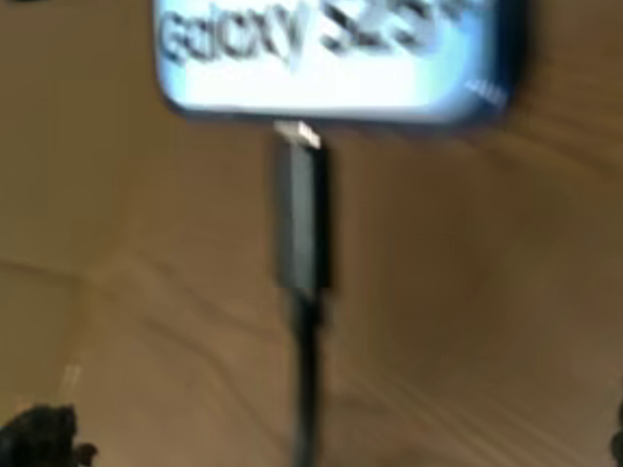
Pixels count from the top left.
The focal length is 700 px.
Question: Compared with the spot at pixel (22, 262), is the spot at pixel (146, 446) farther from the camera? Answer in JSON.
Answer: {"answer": false}

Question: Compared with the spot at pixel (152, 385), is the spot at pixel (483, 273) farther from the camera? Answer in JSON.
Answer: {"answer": false}

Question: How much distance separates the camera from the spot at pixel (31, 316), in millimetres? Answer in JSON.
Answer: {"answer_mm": 935}

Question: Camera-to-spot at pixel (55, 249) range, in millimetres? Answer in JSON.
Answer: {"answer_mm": 931}

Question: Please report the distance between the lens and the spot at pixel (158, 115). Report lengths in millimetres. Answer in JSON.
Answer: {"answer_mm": 948}

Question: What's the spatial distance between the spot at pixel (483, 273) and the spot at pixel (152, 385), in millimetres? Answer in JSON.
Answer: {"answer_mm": 445}

